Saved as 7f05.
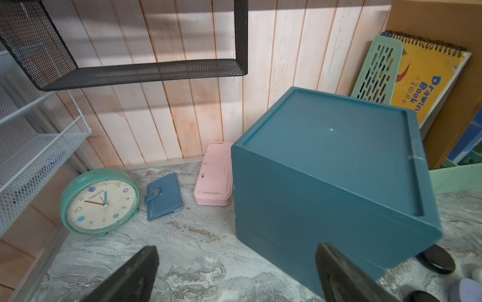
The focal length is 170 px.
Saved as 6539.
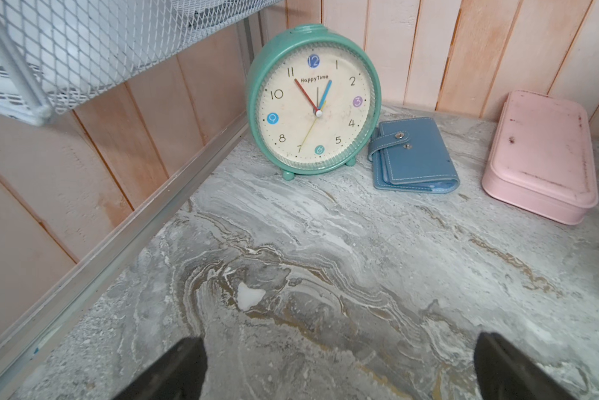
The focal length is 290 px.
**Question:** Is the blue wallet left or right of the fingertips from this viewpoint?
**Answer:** right

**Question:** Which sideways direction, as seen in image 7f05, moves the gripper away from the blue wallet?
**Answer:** right

